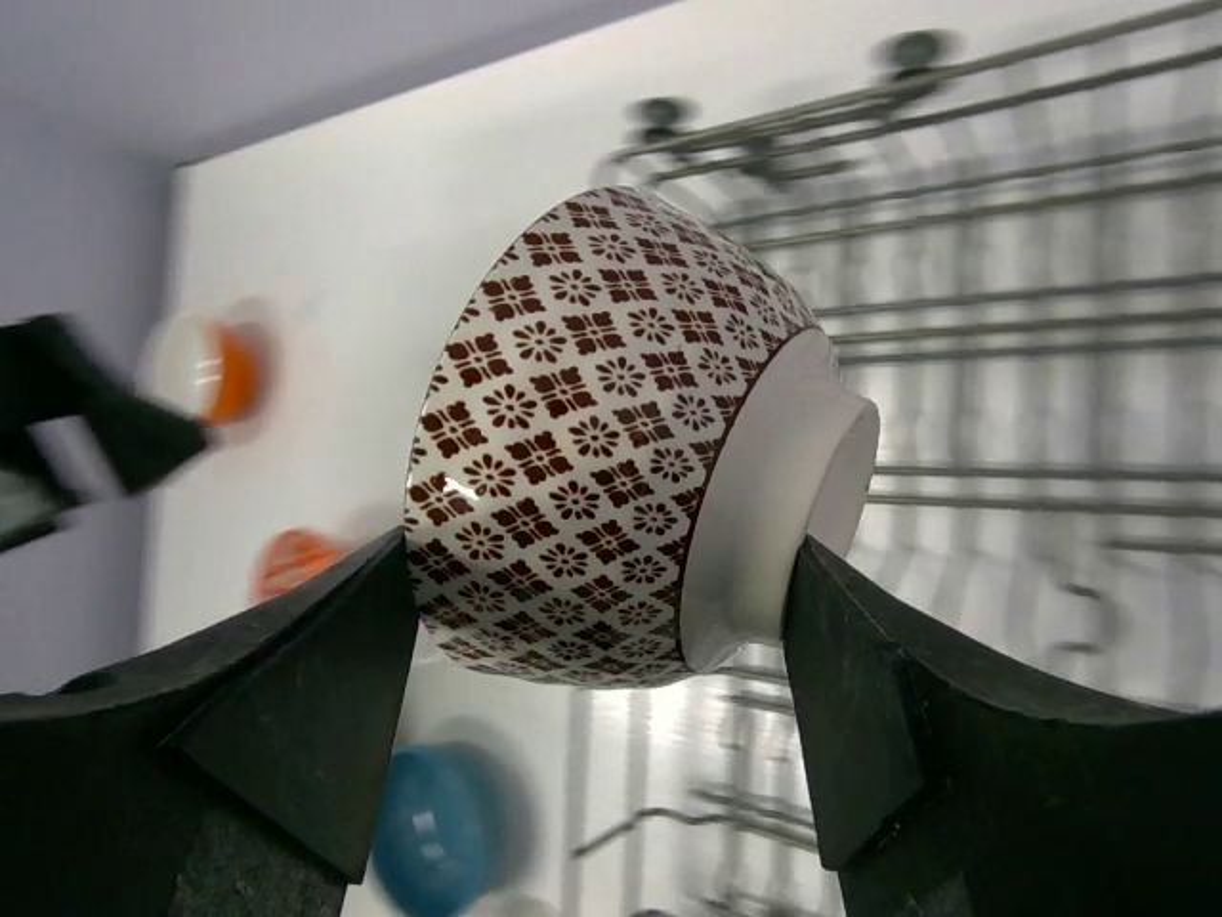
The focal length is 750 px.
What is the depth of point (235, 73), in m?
0.639
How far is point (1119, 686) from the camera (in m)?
0.323
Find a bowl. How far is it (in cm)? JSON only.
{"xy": [611, 461], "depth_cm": 11.8}
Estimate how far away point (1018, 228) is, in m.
0.357
